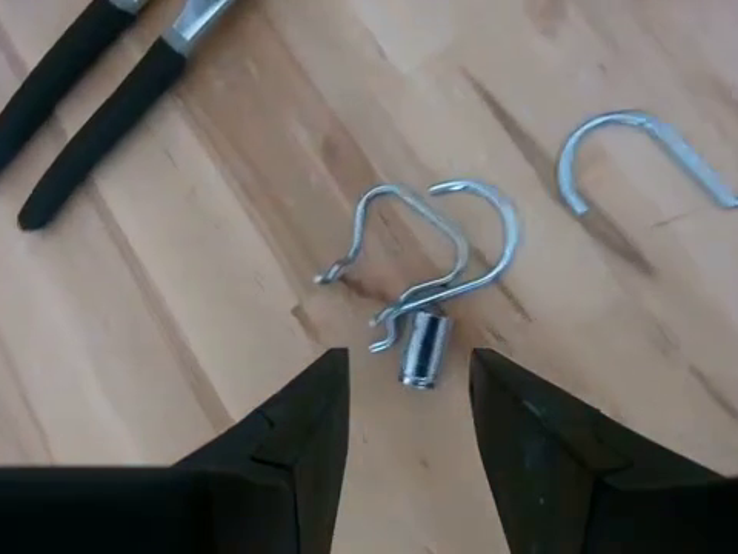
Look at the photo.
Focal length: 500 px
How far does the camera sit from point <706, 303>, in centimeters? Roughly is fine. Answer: 17
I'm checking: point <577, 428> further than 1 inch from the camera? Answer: Yes
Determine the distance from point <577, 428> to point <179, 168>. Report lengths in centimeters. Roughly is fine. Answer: 19
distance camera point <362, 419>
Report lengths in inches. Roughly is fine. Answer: 8
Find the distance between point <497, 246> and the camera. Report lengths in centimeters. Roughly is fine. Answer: 19
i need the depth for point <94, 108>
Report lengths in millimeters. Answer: 213
